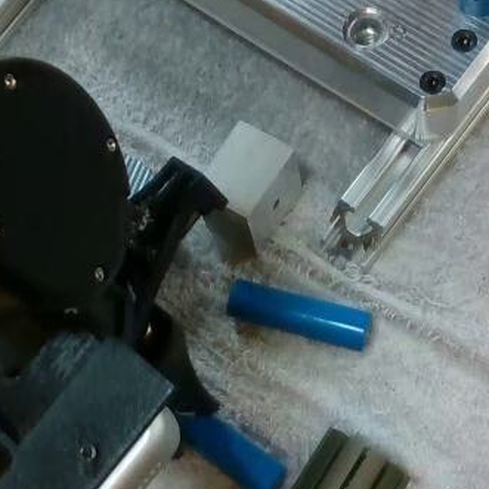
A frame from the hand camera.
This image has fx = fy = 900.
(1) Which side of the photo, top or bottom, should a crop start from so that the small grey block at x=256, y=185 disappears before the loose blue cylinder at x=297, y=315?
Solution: Top.
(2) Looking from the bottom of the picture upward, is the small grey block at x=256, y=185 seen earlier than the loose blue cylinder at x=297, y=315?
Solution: No.
